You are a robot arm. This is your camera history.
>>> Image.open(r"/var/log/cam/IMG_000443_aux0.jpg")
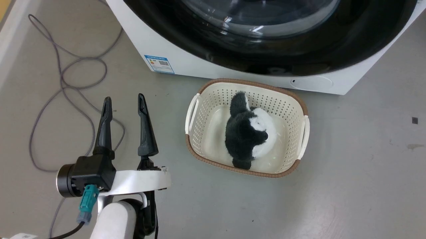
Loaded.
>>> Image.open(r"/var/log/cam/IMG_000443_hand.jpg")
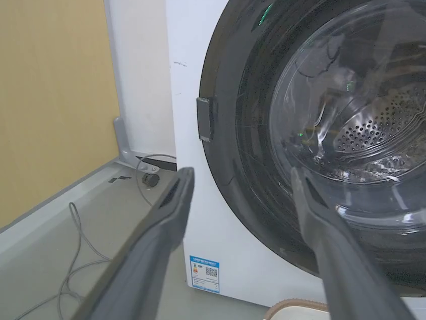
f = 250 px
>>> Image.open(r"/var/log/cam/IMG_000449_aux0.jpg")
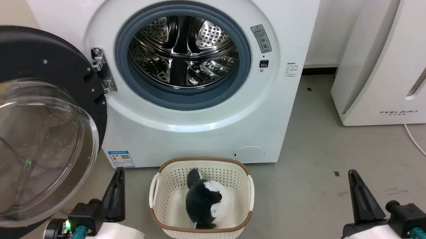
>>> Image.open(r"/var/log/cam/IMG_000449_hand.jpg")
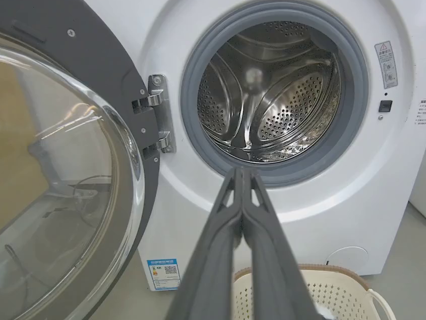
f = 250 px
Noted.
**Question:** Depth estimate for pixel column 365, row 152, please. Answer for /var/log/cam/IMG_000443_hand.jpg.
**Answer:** 361 millimetres.

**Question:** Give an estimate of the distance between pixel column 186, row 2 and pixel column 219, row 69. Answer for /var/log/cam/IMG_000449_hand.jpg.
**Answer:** 392 millimetres.

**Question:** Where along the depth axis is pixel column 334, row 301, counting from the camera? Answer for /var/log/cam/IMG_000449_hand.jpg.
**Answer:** 511 millimetres.

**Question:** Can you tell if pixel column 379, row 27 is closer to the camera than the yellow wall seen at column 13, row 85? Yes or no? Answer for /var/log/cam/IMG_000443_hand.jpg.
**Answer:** Yes.

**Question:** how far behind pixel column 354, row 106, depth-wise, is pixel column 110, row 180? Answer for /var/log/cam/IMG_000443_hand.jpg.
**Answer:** 789 millimetres.

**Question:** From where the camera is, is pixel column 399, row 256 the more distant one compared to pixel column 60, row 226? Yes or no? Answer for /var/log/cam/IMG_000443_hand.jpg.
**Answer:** No.

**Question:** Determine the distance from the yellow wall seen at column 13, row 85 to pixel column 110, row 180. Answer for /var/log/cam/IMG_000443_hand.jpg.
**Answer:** 511 millimetres.

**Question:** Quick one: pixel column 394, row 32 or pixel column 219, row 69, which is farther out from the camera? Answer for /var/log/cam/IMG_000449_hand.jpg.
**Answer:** Pixel column 219, row 69.

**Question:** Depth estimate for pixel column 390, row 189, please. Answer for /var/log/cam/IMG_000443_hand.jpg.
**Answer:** 359 millimetres.

